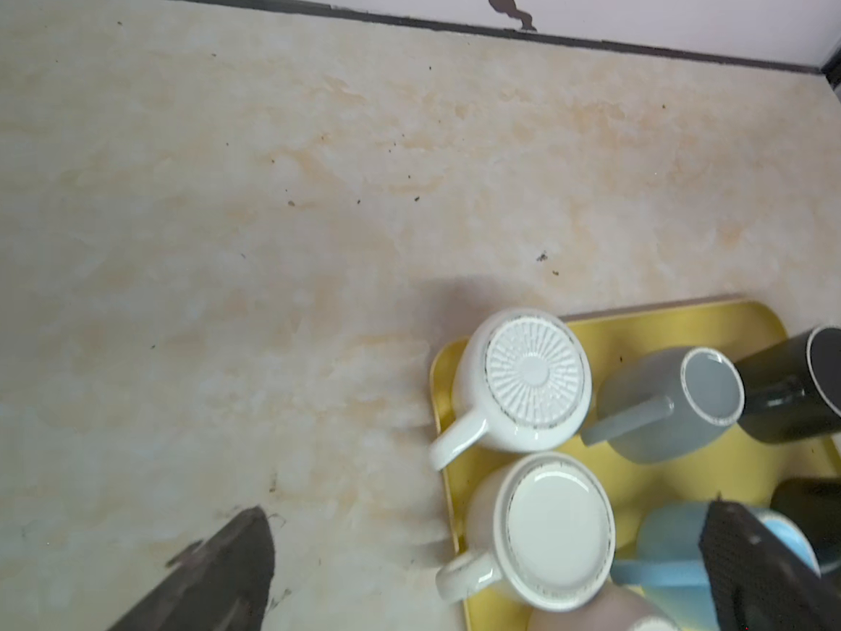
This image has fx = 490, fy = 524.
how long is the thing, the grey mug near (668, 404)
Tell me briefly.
around 123 millimetres

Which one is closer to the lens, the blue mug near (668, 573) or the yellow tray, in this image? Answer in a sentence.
I'd say the blue mug.

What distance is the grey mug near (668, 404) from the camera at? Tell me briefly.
345 millimetres from the camera.

